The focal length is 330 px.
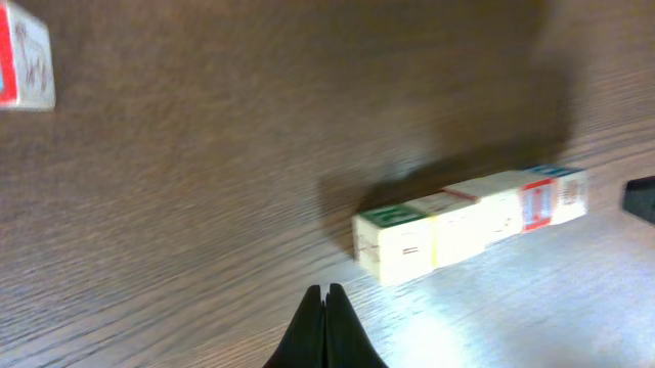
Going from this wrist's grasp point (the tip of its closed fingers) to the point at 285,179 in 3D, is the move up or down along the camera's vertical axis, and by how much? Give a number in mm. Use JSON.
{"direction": "up", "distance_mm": 37}

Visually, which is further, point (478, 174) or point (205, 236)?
point (478, 174)

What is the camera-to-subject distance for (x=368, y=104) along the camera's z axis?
17.9 cm

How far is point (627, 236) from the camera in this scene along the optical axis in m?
0.299

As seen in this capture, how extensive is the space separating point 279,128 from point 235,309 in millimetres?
94

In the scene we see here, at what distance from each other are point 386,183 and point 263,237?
0.075 metres

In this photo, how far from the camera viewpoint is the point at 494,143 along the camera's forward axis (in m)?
0.218

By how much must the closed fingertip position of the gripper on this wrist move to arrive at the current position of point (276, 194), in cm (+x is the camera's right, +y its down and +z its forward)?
(-2.5, -2.9, 7.2)

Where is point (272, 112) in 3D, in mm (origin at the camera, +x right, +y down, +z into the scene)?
(-26, -35, 160)

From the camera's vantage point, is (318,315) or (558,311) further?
(558,311)

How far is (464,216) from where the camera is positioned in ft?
0.575

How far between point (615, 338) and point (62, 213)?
451 millimetres

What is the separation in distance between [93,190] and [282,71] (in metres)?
0.097

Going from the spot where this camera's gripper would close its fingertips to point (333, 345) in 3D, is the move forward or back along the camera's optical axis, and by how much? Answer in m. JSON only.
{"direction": "back", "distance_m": 0.031}

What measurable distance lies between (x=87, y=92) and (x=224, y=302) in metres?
0.111

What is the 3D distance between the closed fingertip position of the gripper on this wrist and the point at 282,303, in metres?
0.091

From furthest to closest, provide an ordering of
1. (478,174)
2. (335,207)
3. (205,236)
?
(478,174), (335,207), (205,236)

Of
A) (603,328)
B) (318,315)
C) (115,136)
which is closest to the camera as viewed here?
(318,315)

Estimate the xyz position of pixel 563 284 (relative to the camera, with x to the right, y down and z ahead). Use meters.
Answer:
(0.196, 0.083, 0.273)

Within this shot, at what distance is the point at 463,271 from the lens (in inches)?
8.86

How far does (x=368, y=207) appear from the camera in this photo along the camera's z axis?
0.618 ft

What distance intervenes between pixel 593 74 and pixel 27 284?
0.361 metres

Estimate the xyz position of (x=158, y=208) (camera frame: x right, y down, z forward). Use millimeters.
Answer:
(-76, 10, 147)

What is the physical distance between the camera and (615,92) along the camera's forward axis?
25.9 centimetres

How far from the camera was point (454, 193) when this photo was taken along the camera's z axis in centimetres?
19.7

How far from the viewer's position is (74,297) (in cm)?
14.0

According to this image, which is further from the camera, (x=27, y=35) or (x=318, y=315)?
(x=27, y=35)
